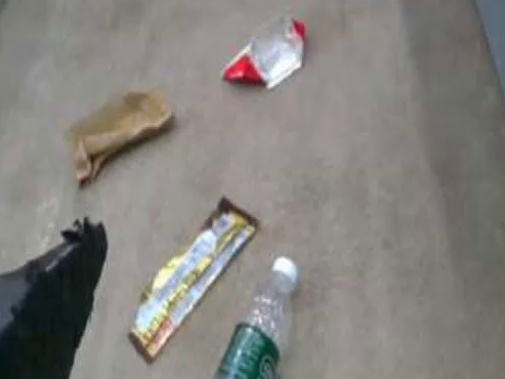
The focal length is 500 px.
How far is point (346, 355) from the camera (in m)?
0.59
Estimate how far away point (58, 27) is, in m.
1.14
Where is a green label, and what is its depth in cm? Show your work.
Position in the image: (250, 361)
Edge pixels: (225, 351), (276, 374)
Span in the image = √((276 - 225)² + (374 - 351)²) = 56 px
Physical span ≈ 6.0 cm
Distance from the camera = focal length · physical span / span in the image = 500 · 6.0 / 56 = 53.6 cm
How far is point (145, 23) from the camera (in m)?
1.07
